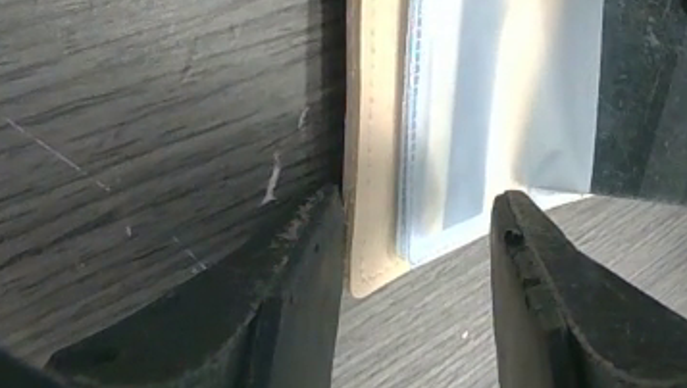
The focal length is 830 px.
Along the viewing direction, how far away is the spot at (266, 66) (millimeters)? Approximately 136 millimeters.
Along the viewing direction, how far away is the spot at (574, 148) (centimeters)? Roughly 18.2 centimeters.
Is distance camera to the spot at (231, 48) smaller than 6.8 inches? yes
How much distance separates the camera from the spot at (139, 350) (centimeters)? Roughly 7.9 centimeters.
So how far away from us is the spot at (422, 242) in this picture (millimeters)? The depth is 166 millimeters.
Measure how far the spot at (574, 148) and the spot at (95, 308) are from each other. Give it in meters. About 0.105 meters, straight-line.
